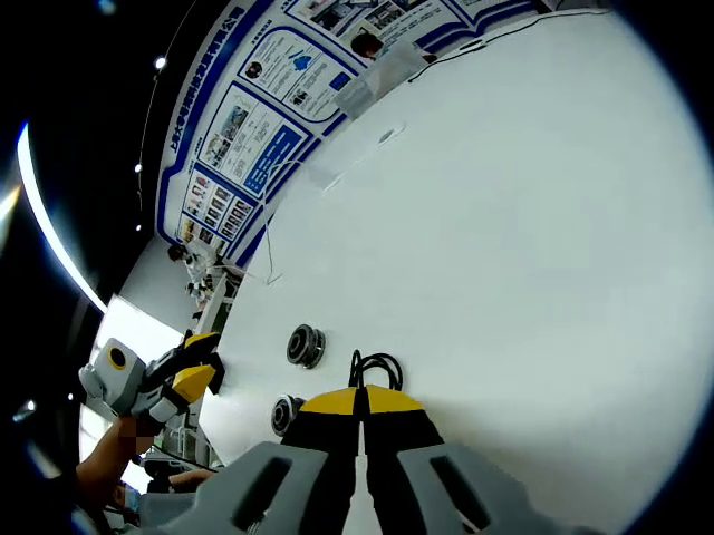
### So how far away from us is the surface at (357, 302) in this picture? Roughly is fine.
21 centimeters

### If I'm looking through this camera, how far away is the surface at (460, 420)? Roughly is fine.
9 centimeters

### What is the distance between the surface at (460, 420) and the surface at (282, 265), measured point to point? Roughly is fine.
43 centimeters

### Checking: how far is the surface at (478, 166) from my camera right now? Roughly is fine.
17 centimeters

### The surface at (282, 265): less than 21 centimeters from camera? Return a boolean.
false

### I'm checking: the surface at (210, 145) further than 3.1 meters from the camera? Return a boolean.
false

